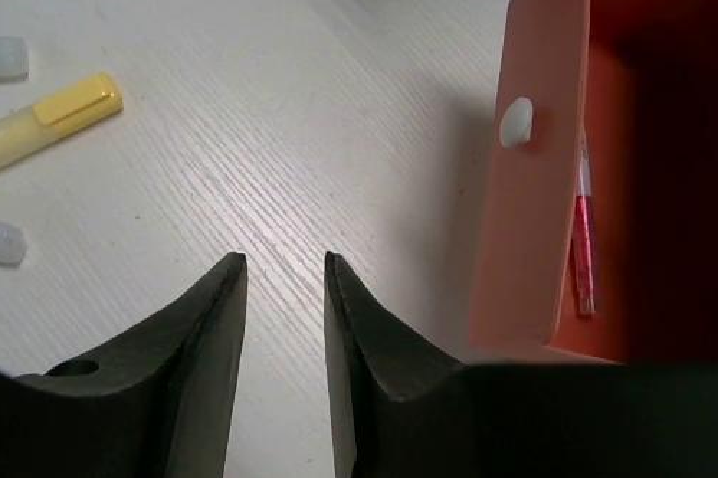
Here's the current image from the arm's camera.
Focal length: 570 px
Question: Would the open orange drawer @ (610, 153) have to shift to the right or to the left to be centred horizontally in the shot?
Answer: Left.

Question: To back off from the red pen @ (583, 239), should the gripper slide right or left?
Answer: Left.

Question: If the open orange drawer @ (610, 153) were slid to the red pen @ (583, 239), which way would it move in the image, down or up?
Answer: Down.

